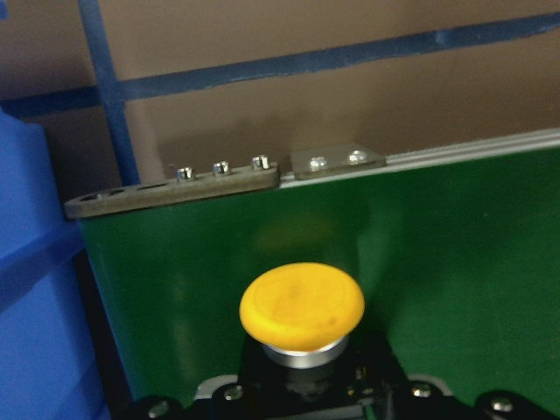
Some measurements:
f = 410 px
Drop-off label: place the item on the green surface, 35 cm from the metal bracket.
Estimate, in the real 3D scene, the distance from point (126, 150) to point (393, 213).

~142 millimeters

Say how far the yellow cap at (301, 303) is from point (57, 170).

Straight line: 157 millimeters.

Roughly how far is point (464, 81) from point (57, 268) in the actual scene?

Roughly 225 millimeters in a straight line.

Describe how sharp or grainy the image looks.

The image is somewhat soft and grainy.

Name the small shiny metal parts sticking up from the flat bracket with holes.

Screws or bolts

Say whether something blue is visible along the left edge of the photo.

Yes, a large blue object is at the left edge.

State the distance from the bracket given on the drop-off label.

35 cm

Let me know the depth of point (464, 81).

The camera is 201 millimeters from point (464, 81).

